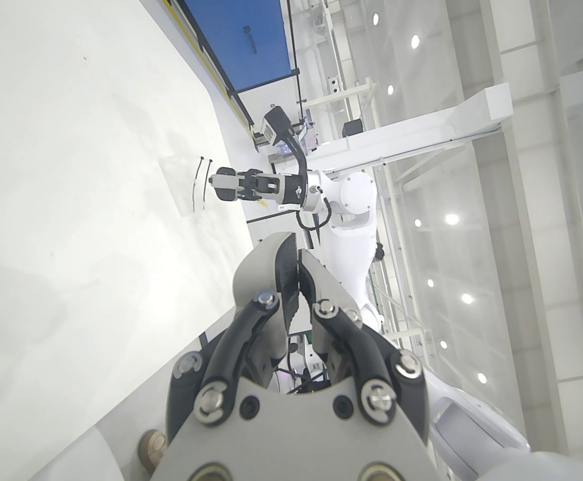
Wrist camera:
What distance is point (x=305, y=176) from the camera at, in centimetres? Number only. 36.2
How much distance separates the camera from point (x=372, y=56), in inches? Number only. 148.9
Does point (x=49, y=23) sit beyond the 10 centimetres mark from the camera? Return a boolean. True
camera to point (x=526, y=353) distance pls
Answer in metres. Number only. 2.767
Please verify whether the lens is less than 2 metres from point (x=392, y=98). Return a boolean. False
